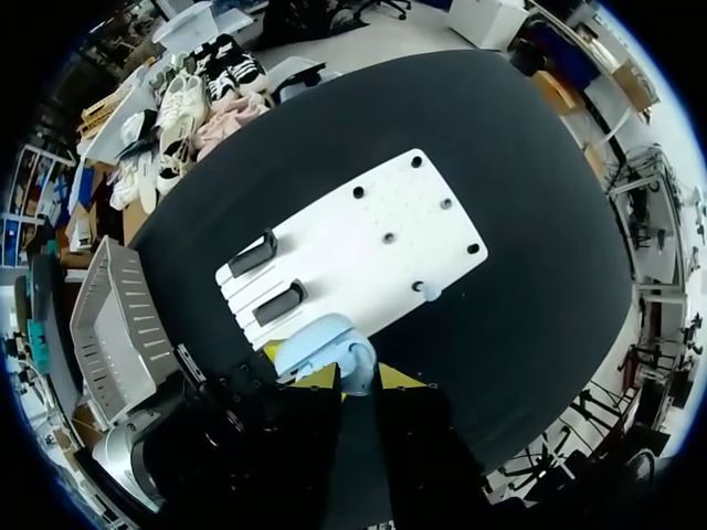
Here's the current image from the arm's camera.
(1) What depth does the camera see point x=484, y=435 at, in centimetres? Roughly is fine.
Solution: Its depth is about 25 cm.
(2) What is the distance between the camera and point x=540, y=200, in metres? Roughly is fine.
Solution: 0.25 m from the camera.
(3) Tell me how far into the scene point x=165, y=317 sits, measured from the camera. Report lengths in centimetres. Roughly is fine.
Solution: That's 26 cm.
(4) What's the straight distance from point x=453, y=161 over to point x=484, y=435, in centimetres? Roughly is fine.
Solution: Just about 39 cm.
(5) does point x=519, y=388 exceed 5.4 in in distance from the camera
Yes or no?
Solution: Yes.
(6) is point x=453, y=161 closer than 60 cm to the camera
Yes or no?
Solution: Yes.
